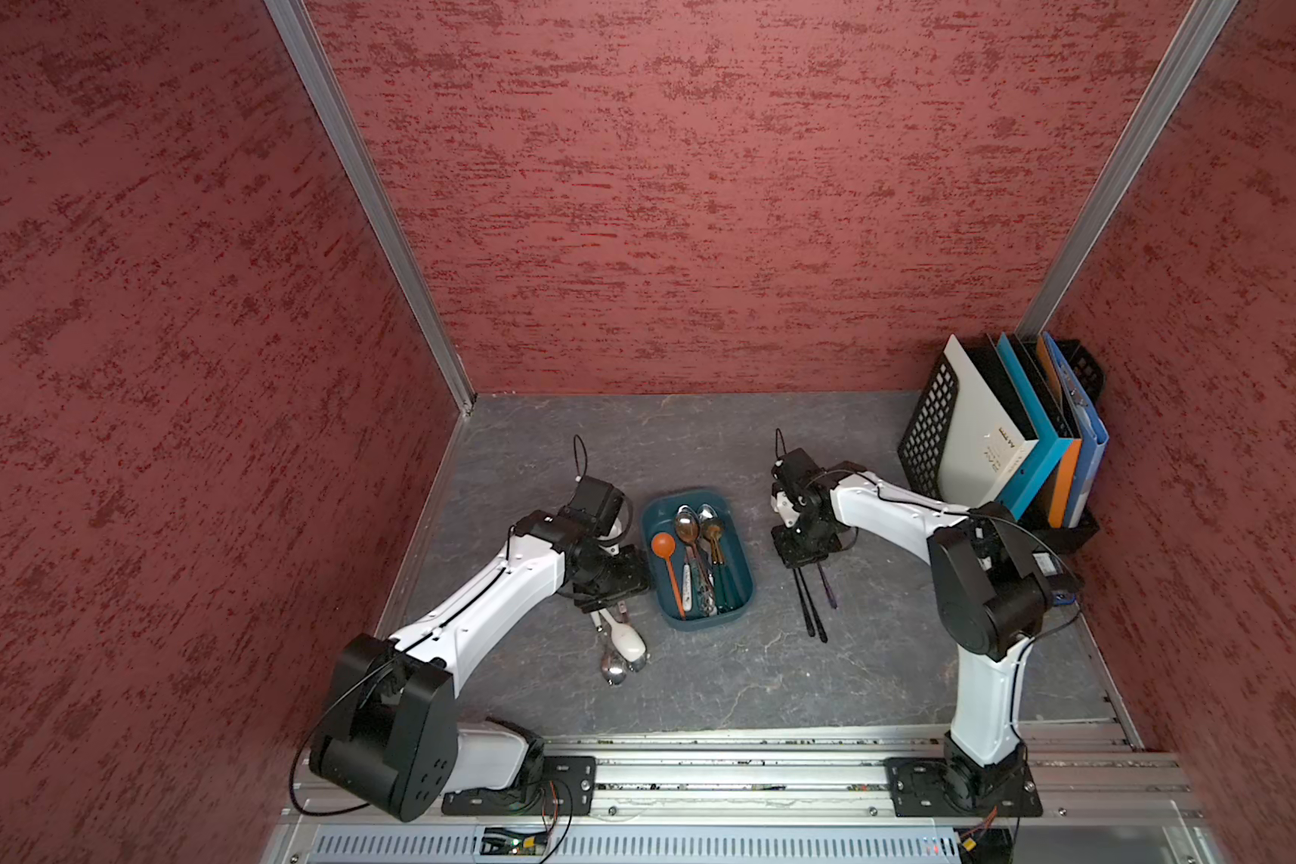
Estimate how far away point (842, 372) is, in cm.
121.4
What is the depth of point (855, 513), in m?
0.68
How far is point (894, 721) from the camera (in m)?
0.81
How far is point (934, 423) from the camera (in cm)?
97.4
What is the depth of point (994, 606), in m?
0.53
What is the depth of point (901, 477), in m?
1.10
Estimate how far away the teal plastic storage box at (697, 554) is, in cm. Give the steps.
True span ≈ 23.8 cm
Edge pixels: (682, 487), (712, 622)
Span in the image = sqrt((712 - 682)^2 + (622 - 487)^2) = 138 px
Focal length ≈ 550 px
Depth = focal length * true span / span in the image = 550 * 23.8 / 138 = 94.9 cm
